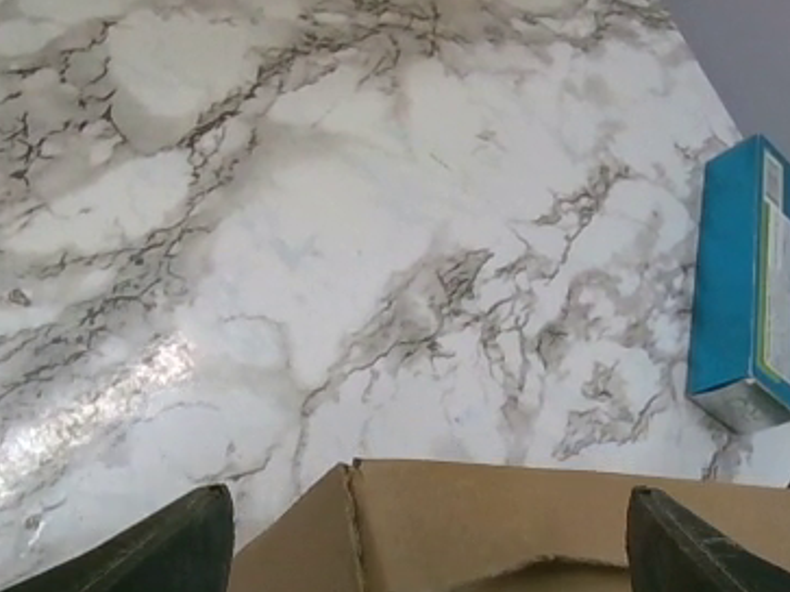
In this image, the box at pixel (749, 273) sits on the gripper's right.
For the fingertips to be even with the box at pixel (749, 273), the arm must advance 275 mm.
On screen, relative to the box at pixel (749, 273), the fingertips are lower.
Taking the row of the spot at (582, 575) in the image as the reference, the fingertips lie above it.
